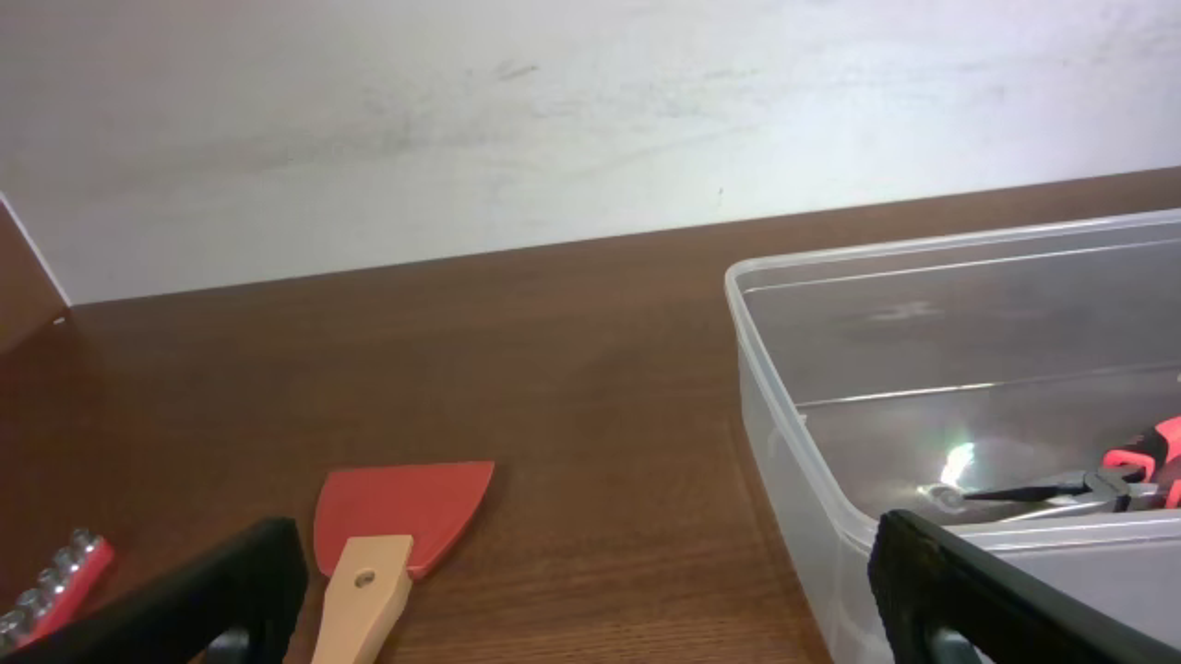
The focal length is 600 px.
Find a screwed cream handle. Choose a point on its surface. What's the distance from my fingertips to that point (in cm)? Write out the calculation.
Where the fingertips would meet: at (587, 546), depth ≈ 9.5 cm
Screwed cream handle: at (366, 592), depth ≈ 27.0 cm
Forward = object depth - fingertip depth = 27.0 - 9.5 = 17.5 cm
Right of the fingertips ≈ -10.2 cm
Down from the fingertips ≈ 8.4 cm
Distance = sqrt(forward^2 + right^2 + down^2) = sqrt(17.5^2 + (-10.2)^2 + 8.4^2) = 21.9 cm
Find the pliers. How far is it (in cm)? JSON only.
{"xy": [1117, 487], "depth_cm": 27.4}
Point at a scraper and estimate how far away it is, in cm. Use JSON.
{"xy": [395, 509], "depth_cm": 31.3}
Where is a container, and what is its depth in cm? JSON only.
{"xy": [956, 360], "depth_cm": 35.2}
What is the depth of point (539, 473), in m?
0.346
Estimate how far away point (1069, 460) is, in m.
0.308
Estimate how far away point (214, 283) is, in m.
0.626
